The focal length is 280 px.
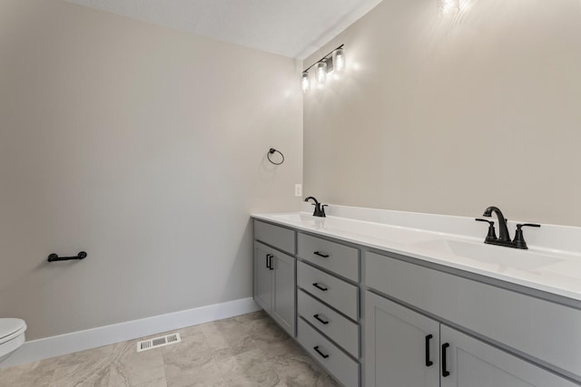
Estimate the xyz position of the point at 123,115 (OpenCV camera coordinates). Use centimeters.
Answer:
(-125, -58, 208)

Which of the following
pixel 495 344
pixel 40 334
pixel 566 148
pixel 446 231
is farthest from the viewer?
pixel 40 334

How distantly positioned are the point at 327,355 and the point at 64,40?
8.66 feet

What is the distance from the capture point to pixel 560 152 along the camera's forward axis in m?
1.12

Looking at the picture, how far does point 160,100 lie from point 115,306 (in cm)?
161

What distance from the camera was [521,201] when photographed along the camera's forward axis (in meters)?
1.23

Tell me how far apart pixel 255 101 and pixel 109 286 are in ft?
6.29

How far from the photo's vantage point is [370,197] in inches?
79.2

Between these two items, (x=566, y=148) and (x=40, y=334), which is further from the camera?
(x=40, y=334)

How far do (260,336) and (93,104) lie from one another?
82.7 inches

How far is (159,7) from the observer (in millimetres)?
1982

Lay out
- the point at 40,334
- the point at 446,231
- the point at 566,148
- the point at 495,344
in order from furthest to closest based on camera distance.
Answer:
the point at 40,334 > the point at 446,231 > the point at 566,148 > the point at 495,344

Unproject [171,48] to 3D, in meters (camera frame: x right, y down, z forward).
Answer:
(-0.96, -1.17, 2.23)

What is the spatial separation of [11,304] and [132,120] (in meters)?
1.44

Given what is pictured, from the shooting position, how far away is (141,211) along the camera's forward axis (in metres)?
2.14

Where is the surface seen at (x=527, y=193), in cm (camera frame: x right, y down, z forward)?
(103, 0, 121)

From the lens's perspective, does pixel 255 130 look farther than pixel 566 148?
Yes

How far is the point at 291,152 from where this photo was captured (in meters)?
2.75

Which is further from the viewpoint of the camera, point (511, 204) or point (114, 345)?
point (114, 345)

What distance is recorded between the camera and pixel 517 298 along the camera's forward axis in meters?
0.77

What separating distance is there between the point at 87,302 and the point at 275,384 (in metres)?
1.45

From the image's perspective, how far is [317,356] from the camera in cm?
159

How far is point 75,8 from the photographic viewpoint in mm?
1931
